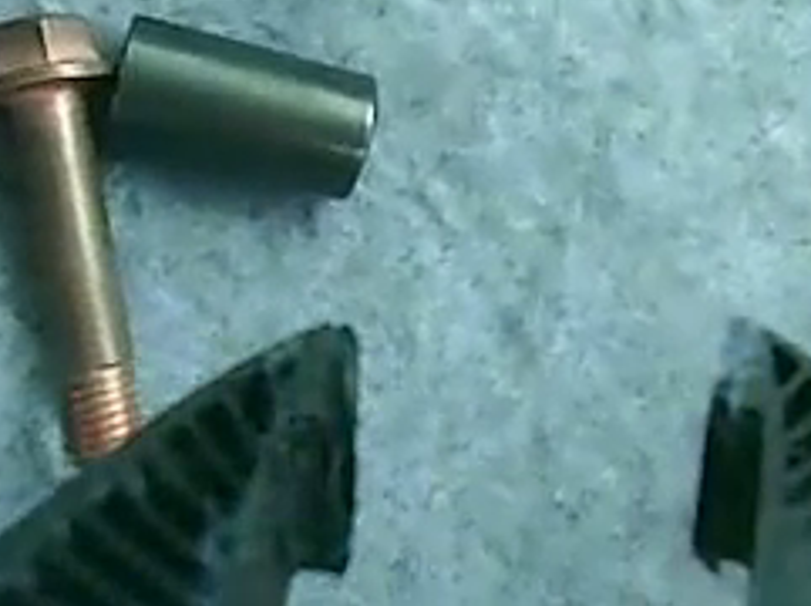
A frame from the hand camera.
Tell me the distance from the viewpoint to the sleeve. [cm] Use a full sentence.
The sleeve lies at roughly 20.0 cm from the camera.

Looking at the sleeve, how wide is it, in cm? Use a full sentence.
The real width of the sleeve is roughly 1.8 cm.

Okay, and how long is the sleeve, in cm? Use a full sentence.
The longest visible dimension of the sleeve is 3.4 cm.

